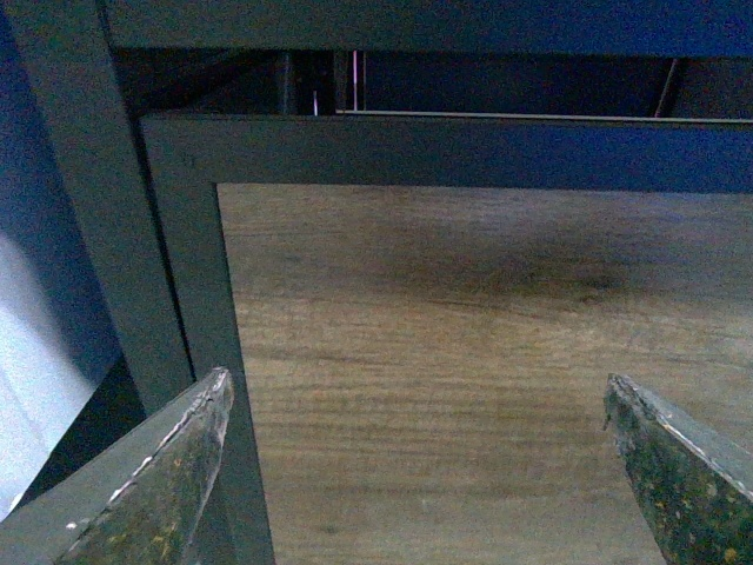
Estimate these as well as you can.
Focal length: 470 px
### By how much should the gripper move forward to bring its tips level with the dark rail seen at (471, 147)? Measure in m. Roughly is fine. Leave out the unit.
0.11

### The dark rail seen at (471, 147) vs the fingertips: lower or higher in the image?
higher

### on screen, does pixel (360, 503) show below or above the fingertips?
below

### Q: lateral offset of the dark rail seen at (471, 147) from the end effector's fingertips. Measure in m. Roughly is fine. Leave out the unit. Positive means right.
0.03

